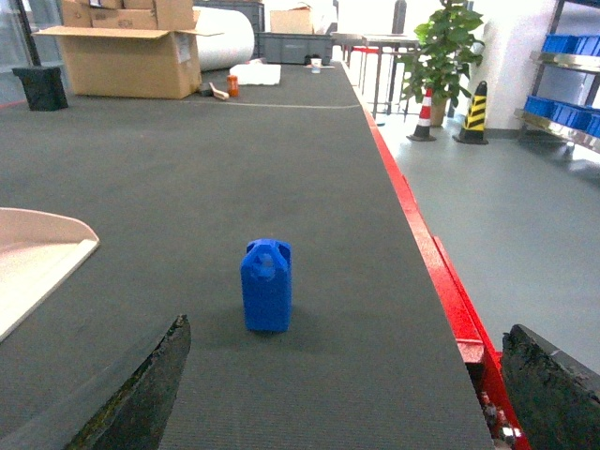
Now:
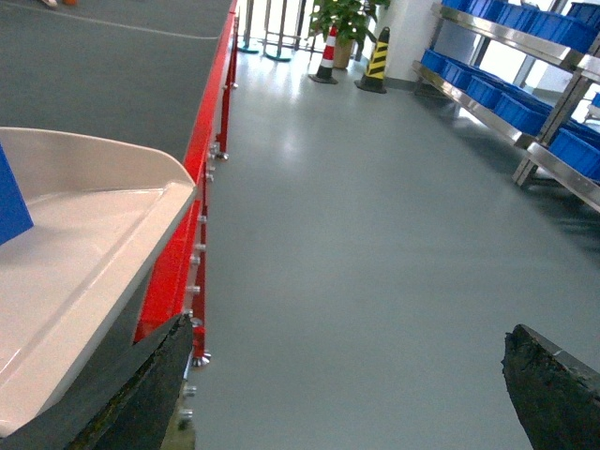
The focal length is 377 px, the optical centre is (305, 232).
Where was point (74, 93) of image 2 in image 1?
[277, 158]
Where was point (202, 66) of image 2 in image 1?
[360, 128]
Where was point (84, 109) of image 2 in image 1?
[292, 168]
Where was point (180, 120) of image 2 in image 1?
[370, 171]
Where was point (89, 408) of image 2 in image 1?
on the gripper
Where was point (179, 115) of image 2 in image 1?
[367, 168]
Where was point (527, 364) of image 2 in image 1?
on the gripper
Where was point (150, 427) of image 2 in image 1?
on the gripper
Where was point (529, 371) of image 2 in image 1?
on the gripper
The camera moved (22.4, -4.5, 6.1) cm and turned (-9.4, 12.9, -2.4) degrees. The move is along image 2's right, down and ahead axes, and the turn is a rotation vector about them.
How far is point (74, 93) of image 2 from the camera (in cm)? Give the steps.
Match in image 1: (277, 158)
Lens distortion: small
With the camera's turn undone = (277, 158) rotated by (9.4, -12.9, 2.4) degrees = (190, 83)
Disparity in x = 190 - 74 = 116 px
Pixels from centre = 190 - 305 = -115 px
Depth = (focal length * move right - pixels from centre * move ahead) / disparity = (377 * 22.4 - (-115) * 6.1) / 116 = (8444.8 - (-701.5)) / 116 = 9146.3 / 116 = 78.8 cm
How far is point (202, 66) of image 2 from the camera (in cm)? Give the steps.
Match in image 1: (360, 128)
Lens distortion: small
With the camera's turn undone = (360, 128) rotated by (9.4, -12.9, 2.4) degrees = (281, 59)
Disparity in x = 281 - 202 = 79 px
Pixels from centre = 281 - 305 = -24 px
Depth = (focal length * move right - pixels from centre * move ahead) / disparity = (377 * 22.4 - (-24) * 6.1) / 79 = (8444.8 - (-146.4)) / 79 = 8591.2 / 79 = 108.7 cm
